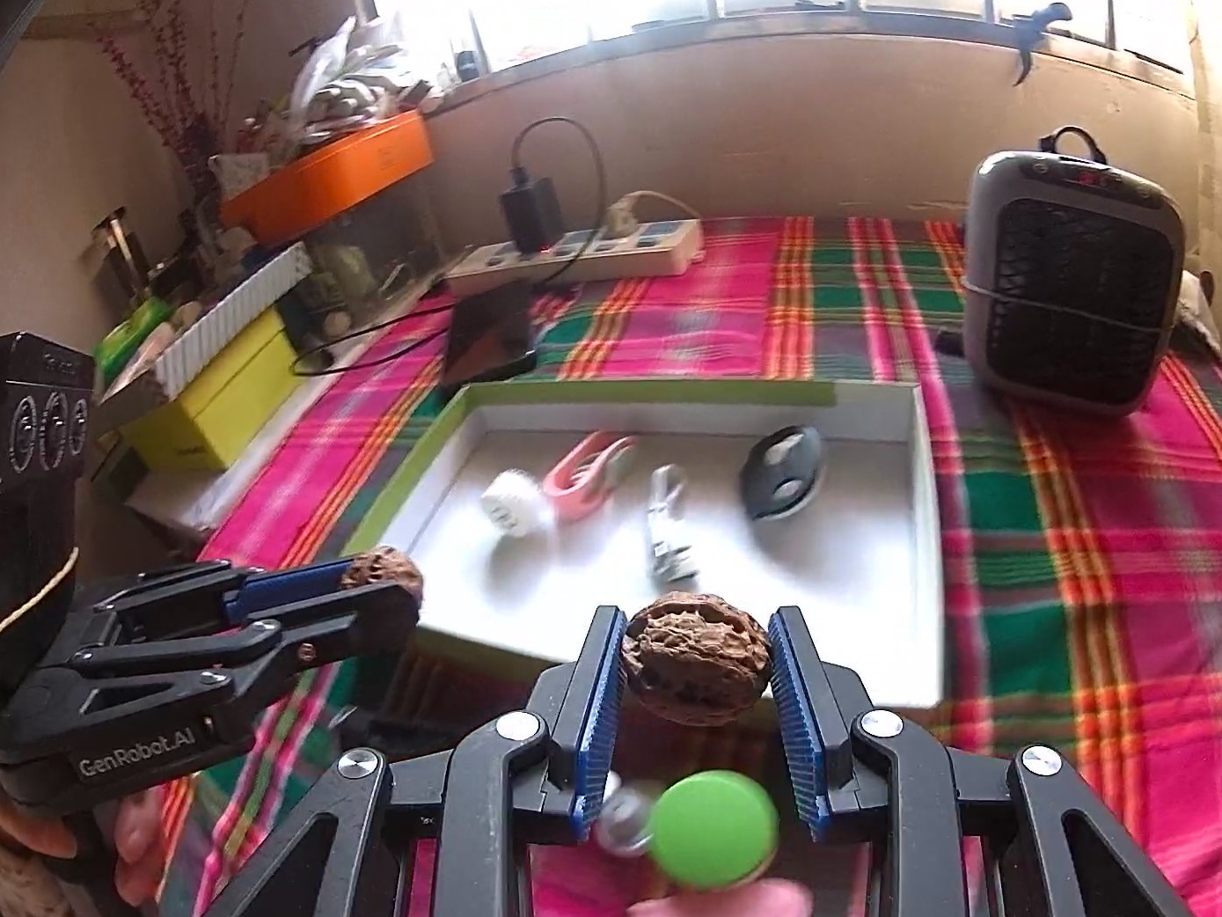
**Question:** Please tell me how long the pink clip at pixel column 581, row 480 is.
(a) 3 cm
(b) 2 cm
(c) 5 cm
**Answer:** (c) 5 cm

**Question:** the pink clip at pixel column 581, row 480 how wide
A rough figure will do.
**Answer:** 3 cm.

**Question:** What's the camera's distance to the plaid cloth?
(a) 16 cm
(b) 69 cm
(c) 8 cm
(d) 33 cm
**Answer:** (a) 16 cm

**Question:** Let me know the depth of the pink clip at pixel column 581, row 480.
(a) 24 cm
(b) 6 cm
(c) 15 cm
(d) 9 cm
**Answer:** (a) 24 cm

